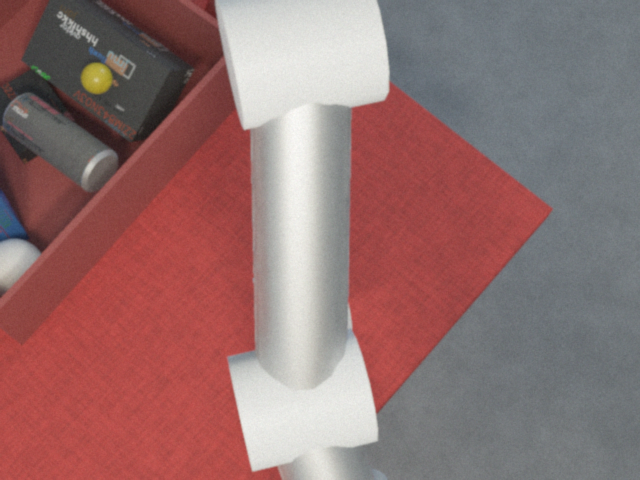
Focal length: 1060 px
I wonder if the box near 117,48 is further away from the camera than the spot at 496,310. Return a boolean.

False

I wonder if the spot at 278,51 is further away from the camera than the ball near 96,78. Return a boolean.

False

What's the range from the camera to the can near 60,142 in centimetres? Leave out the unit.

114.3

